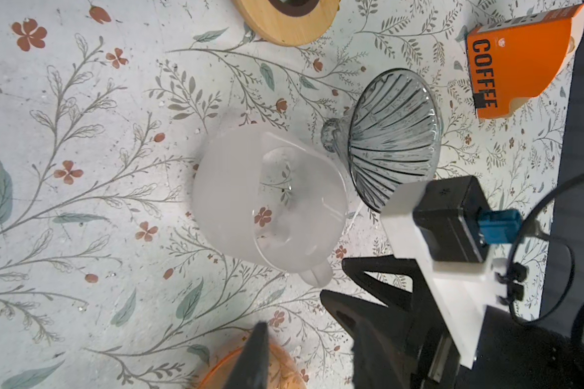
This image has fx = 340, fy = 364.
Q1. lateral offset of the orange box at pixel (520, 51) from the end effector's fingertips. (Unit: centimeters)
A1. 25.9 cm right

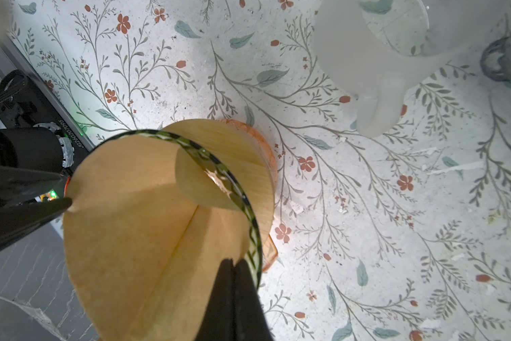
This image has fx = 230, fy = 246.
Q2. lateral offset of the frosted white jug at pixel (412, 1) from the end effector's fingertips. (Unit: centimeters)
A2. 15.2 cm right

